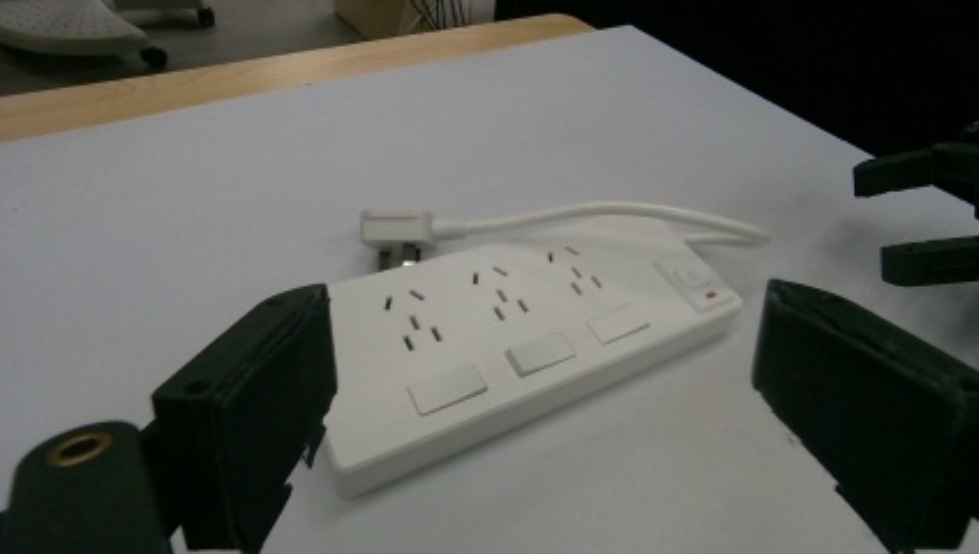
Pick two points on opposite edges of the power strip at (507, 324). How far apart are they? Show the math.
True size ≈ 8.7 cm
Opposite edges: (475, 249), (546, 412)
Apparent size = √((546 − 475)² + (412 − 249)²) = 178 px
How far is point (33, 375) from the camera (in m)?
0.204
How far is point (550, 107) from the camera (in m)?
0.427
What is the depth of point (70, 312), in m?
0.225
